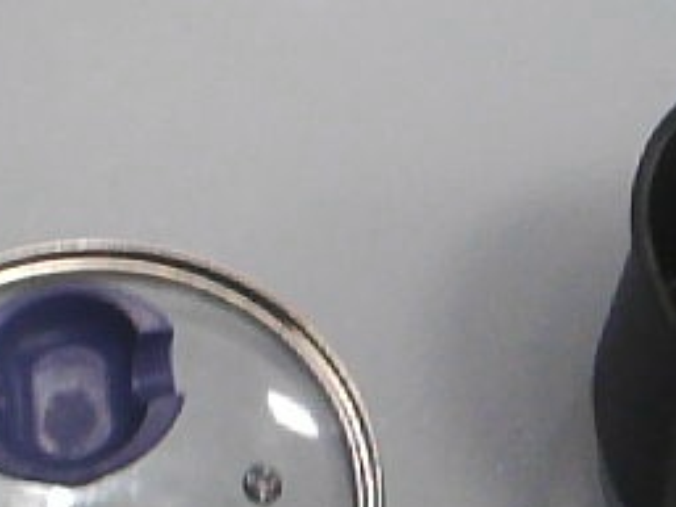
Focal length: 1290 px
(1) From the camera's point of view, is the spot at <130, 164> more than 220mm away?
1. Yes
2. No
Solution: 1
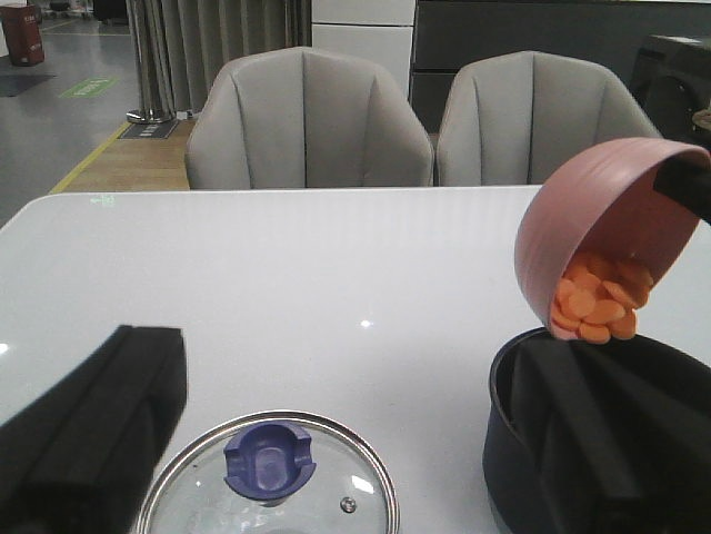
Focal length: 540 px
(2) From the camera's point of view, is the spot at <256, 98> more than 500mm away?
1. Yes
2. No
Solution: 1
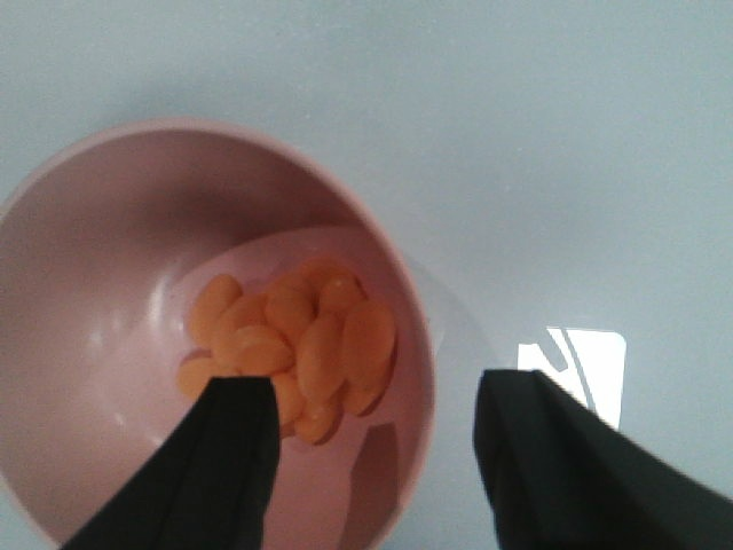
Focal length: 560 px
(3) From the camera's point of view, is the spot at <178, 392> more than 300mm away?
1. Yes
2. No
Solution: 2
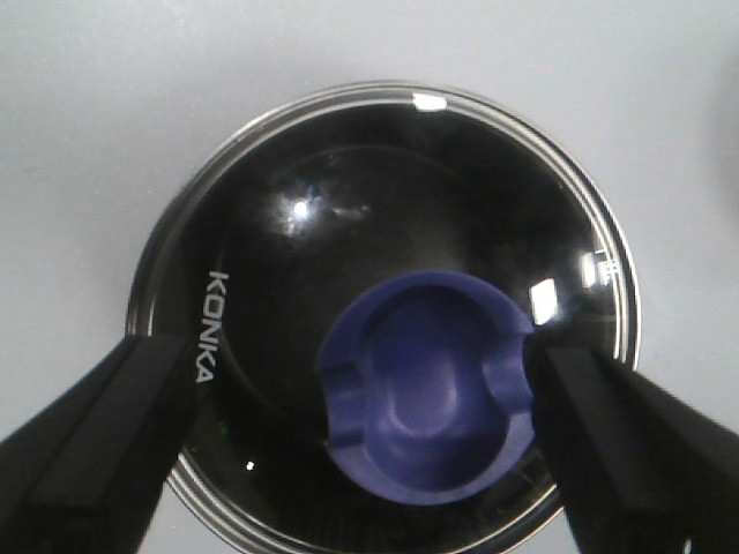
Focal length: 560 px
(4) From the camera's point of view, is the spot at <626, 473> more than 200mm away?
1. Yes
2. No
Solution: 2
